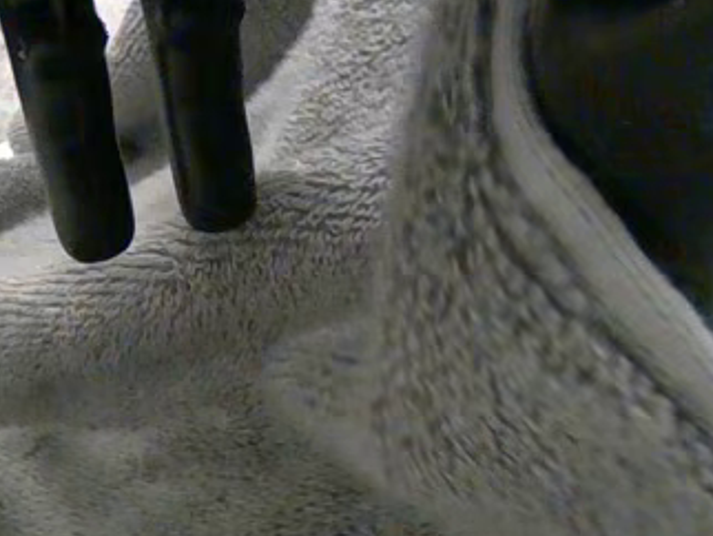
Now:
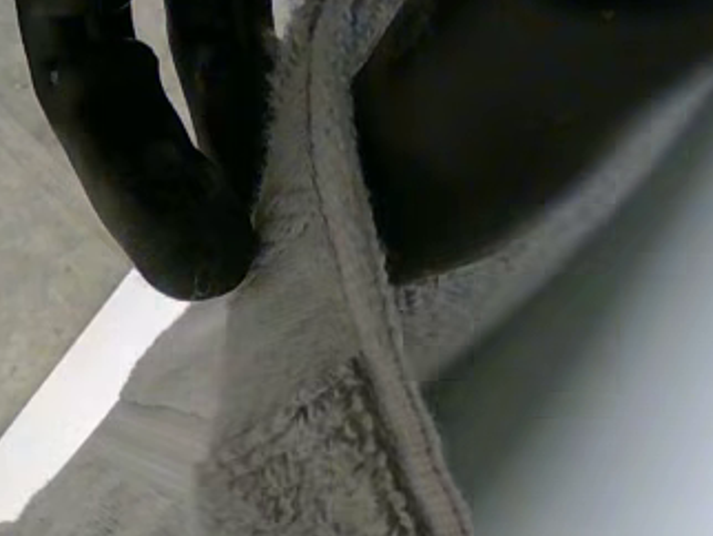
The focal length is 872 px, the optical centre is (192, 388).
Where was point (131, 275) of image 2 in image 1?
out of view
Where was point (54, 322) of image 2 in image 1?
out of view
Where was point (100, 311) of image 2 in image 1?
out of view
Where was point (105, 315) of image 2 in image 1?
out of view
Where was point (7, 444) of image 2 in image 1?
out of view
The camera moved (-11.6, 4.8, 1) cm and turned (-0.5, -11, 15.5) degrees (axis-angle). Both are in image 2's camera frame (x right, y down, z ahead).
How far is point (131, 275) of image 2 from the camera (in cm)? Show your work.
Same point in image 1: out of view, so can't triangulate
Estimated depth ≈ 65.2 cm
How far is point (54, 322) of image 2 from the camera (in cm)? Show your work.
Same point in image 1: out of view, so can't triangulate
Estimated depth ≈ 64.8 cm
